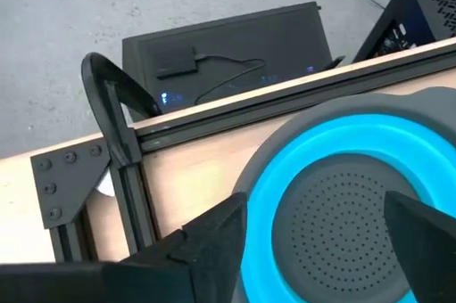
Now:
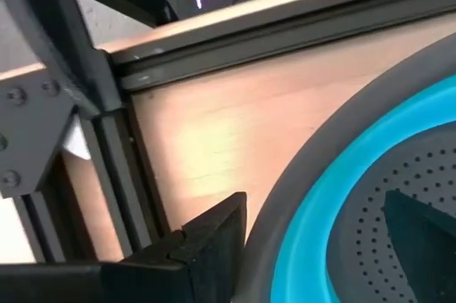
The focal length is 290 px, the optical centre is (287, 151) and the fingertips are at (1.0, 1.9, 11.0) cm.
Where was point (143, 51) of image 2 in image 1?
[156, 127]
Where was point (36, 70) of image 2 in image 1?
[94, 139]
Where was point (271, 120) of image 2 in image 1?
[232, 166]
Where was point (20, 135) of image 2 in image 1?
[66, 182]
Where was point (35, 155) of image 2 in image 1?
[76, 195]
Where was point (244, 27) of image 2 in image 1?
[217, 113]
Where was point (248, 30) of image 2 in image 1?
[218, 115]
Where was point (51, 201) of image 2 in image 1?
[79, 231]
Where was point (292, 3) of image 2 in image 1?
[246, 99]
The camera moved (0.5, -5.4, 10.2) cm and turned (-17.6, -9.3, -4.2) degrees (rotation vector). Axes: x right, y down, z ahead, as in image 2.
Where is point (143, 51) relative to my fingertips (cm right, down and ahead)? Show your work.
Match in image 1: (156, 127)
Lens distortion: small
Without the rotation = (156, 127) rotated by (17.6, 9.3, 4.2) degrees = (207, 28)
Parallax in x = 207 − 143 = 64 px
Pixels from centre = 207 − 287 = -80 px
Depth = (focal length × move right − pixels from centre × move ahead) / parallax = (290 × 0.5 − (-80) × 10.2) / 64 = (145 − (-816)) / 64 = 961 / 64 = 15.0 cm
Right of the camera ≈ -7.6 cm
Down from the camera ≈ -5.2 cm
Offset = (right, down, depth) − fingertips = (-7.6, -5.2, 15.0) − (1.0, 1.9, 11.0) = (-8.6, -7.1, 4.0) cm
Between the fingers? no
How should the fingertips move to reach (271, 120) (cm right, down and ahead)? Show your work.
Match in image 1: (232, 166)
Lens distortion: small
Without the rotation = (232, 166) rotated by (17.6, 9.3, 4.2) degrees = (281, 73)
Parallax in y = 73 − 120 = -47 px
Pixels from centre = 73 − 151 = -78 px
Depth = (focal length × move down − pixels from centre × move ahead) / parallax = (290 × (-5.4) − (-78) × 10.2) / (-47) = (-1566 − (-795.6)) / (-47) = -770.4 / (-47) = 16.4 cm
Right of the camera = (x − centre x) × depth / focal length = (271 − 287) × 16.4 / 290 = -0.9 cm
Down from the camera = (y − centre y) × depth / focal length = (120 − 151) × 16.4 / 290 = -1.8 cm
Offset = (right, down, depth) − fingertips = (-0.9, -1.8, 16.4) − (1.0, 1.9, 11.0) = (-1.9, -3.7, 5.4) cm
Between the fingers? no
